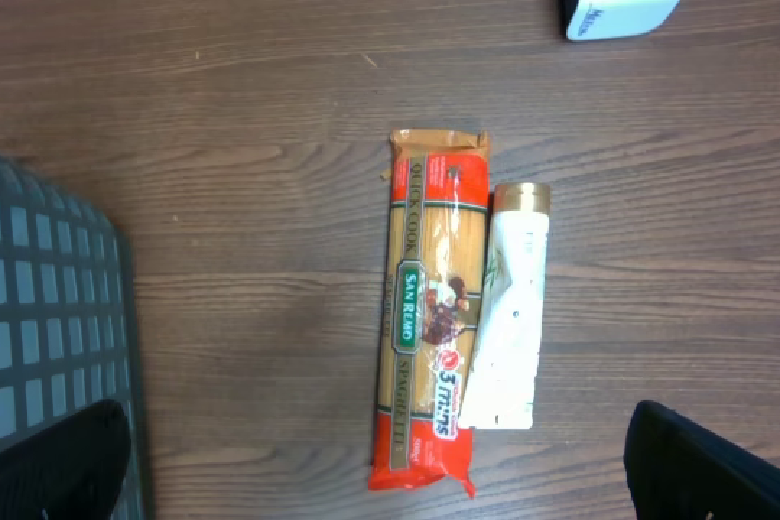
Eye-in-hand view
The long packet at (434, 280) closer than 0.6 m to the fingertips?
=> Yes
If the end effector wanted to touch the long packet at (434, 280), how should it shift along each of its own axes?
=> Right by 0.055 m, down by 0.119 m, forward by 0.282 m
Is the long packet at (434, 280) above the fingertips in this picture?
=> Yes
